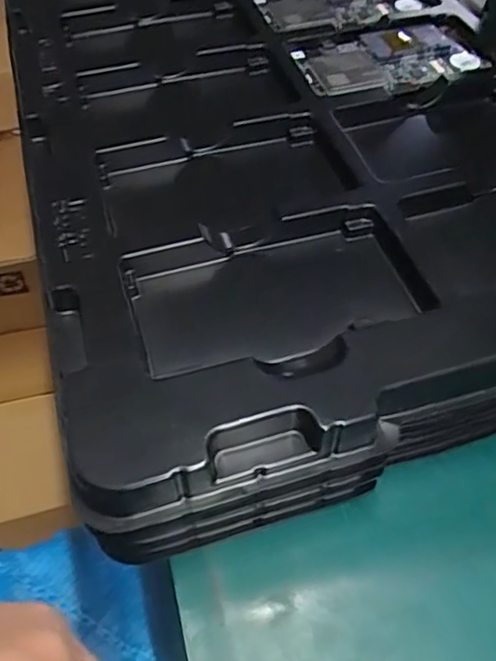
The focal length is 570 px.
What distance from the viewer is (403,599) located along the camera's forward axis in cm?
23.8

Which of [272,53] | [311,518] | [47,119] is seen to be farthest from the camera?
[272,53]

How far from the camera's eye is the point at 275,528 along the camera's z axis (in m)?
0.256

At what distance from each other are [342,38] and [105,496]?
0.355 metres

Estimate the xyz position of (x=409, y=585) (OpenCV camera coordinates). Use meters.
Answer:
(0.068, 0.107, 0.242)

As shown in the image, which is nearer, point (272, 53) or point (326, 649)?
point (326, 649)

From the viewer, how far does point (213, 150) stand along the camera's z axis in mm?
335

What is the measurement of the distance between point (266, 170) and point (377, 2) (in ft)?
0.650

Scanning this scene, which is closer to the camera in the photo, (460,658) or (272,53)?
(460,658)

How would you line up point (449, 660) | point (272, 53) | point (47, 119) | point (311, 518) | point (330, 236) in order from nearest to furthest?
point (449, 660) < point (311, 518) < point (330, 236) < point (47, 119) < point (272, 53)

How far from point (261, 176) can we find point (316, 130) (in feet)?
0.141

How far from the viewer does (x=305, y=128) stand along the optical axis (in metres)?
0.339

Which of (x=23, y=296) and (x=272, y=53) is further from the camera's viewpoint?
(x=23, y=296)

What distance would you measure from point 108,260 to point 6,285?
2.144 ft

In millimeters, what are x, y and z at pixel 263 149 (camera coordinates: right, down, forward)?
(9, -110, 342)

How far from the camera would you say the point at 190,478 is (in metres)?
0.210

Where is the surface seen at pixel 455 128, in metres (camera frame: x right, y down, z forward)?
(0.134, -0.131, 0.363)

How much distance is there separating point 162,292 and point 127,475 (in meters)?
0.107

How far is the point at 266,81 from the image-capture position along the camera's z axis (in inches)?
15.40

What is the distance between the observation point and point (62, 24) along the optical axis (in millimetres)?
403

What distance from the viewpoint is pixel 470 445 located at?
0.283 metres

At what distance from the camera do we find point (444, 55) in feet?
1.277

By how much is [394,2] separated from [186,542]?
0.419 metres
